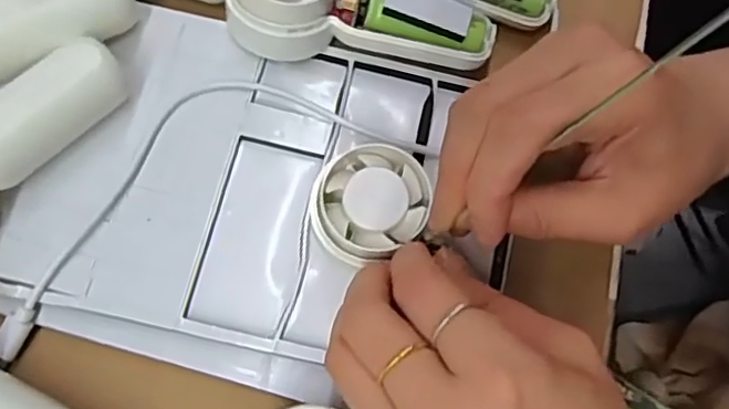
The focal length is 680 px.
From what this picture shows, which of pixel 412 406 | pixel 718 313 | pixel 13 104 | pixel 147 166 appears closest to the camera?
pixel 412 406

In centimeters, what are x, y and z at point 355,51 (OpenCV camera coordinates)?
(-0.4, -6.6, 29.0)

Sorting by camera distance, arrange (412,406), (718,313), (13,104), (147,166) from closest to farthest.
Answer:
1. (412,406)
2. (13,104)
3. (147,166)
4. (718,313)

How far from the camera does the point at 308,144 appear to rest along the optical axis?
0.277 m

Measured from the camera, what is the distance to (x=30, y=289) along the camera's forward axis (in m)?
0.251

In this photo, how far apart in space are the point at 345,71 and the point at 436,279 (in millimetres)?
121

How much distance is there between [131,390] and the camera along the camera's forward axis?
0.256 m

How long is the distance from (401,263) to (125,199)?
0.378ft

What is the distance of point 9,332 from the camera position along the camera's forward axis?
24.7 centimetres

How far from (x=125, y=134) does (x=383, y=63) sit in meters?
0.111

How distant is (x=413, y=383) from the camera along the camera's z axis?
0.636 ft

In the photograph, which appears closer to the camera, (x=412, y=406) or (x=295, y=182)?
(x=412, y=406)

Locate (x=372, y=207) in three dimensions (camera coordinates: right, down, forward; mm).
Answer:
(3, 1, 249)

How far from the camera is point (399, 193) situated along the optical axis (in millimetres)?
251

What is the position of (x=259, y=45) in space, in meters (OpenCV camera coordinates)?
(-0.044, -0.066, 0.281)

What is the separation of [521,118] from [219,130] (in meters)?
0.128

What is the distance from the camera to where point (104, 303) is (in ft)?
0.831

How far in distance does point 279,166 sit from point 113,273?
7.7 centimetres

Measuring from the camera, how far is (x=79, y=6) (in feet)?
0.853

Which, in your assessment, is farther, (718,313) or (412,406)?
(718,313)

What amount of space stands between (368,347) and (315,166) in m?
0.099

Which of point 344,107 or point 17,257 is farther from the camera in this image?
point 344,107

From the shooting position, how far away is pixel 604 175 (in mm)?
232
